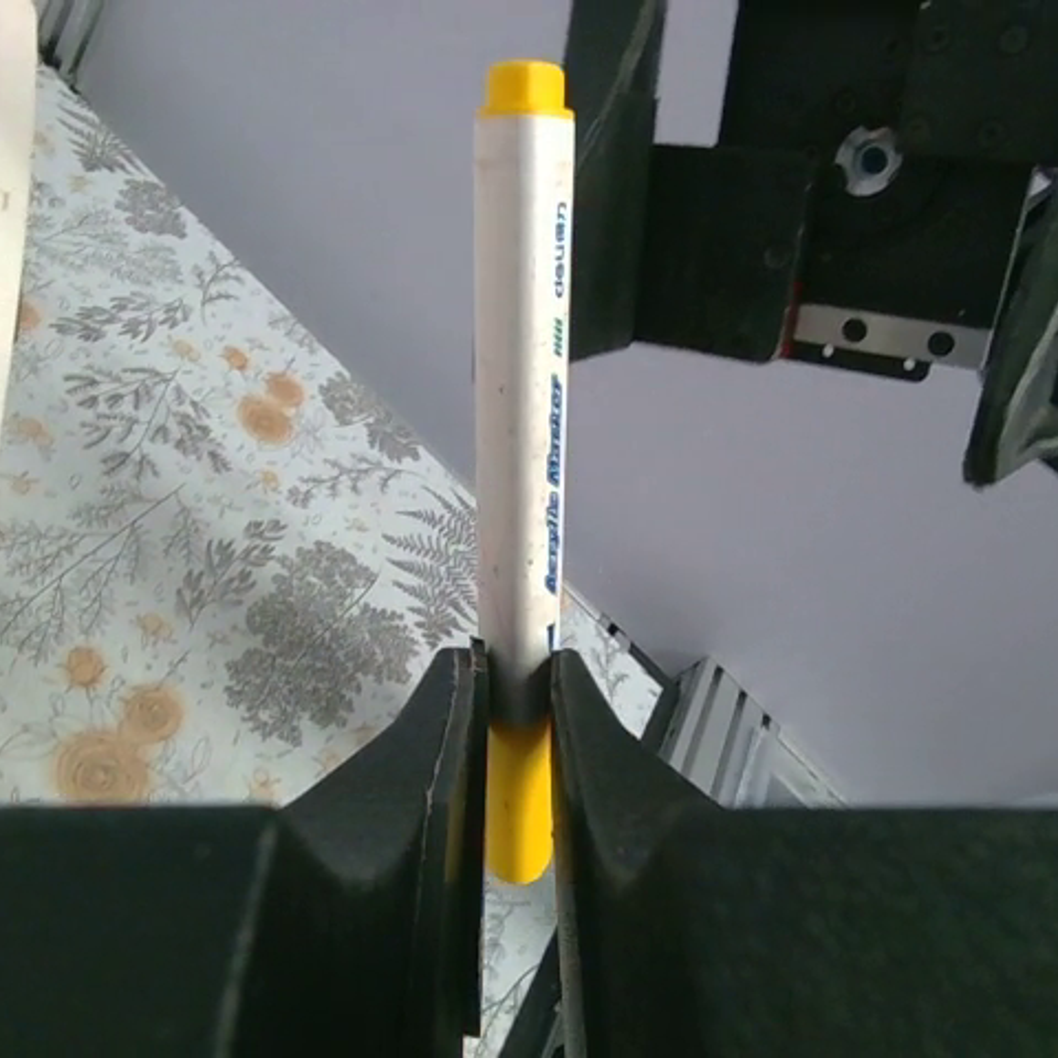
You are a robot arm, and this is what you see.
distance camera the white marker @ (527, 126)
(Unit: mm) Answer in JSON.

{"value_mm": 114}

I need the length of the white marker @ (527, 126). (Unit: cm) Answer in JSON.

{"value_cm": 11.3}

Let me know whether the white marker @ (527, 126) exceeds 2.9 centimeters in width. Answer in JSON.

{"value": false}

